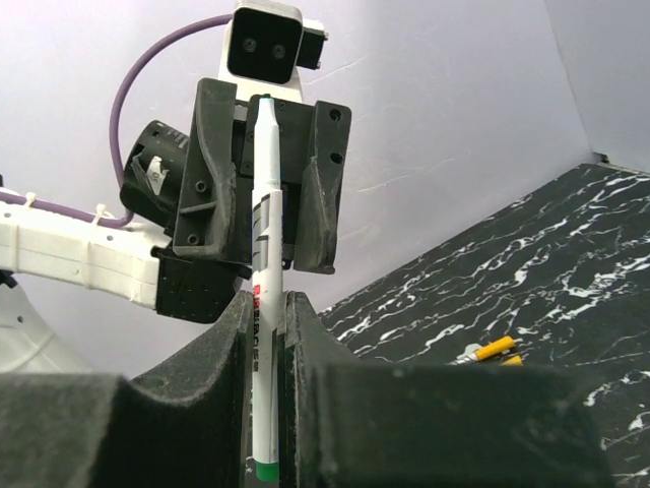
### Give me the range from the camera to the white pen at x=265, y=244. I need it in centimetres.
Estimated at 14.2 centimetres.

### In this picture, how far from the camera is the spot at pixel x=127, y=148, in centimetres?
65.2 centimetres from the camera.

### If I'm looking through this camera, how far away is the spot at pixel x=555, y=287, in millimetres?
It's about 536 millimetres away.

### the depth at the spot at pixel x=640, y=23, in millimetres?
Maybe 562 millimetres.

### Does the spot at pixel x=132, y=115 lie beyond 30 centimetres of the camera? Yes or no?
Yes

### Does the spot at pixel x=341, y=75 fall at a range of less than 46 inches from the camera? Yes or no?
Yes

